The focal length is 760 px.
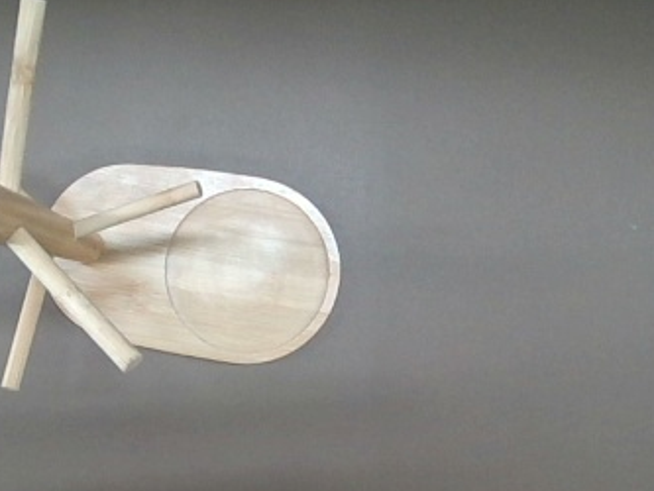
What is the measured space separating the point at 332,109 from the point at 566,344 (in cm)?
25.0

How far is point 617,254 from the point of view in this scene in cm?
60.8

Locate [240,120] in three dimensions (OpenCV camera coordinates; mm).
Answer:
(-65, -91, 569)

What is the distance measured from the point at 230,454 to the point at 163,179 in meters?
0.210

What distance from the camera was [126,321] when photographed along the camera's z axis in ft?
1.783

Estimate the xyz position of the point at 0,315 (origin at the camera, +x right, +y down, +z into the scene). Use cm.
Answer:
(-24.0, 5.0, 53.5)

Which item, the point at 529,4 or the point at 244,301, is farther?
the point at 529,4

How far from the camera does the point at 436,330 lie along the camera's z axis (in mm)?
584

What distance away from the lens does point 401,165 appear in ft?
1.922

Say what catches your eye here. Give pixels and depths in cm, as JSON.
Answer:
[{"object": "rack", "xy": [185, 260], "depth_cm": 55.2}]

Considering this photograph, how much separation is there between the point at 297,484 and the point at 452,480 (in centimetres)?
11.9

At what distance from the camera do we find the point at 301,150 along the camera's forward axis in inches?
22.63

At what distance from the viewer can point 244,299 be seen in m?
0.559

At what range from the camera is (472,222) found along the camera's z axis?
59.2 cm

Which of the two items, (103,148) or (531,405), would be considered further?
(531,405)

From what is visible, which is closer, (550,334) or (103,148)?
(103,148)

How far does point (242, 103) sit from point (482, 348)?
256 mm

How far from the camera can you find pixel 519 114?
601 millimetres
